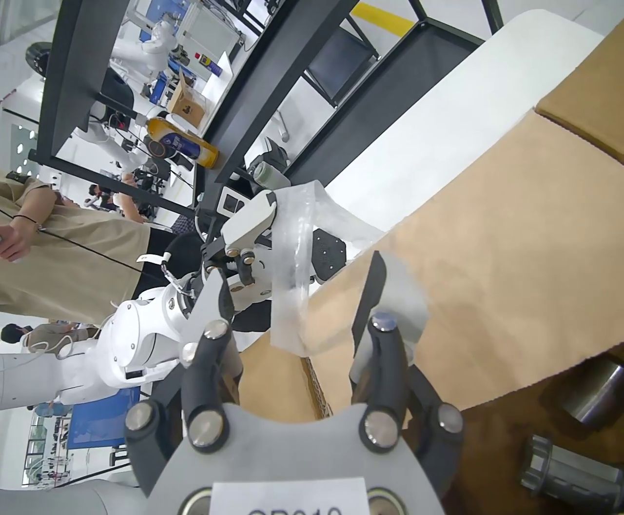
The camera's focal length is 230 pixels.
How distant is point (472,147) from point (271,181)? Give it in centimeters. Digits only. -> 70.8
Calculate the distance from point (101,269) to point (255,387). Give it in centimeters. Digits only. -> 54.9
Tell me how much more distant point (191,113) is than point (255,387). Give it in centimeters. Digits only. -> 114.1
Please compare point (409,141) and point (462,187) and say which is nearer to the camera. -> point (462,187)
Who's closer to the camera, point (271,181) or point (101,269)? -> point (101,269)
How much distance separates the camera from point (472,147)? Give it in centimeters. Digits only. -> 29.9
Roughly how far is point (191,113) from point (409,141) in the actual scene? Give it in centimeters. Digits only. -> 149.7
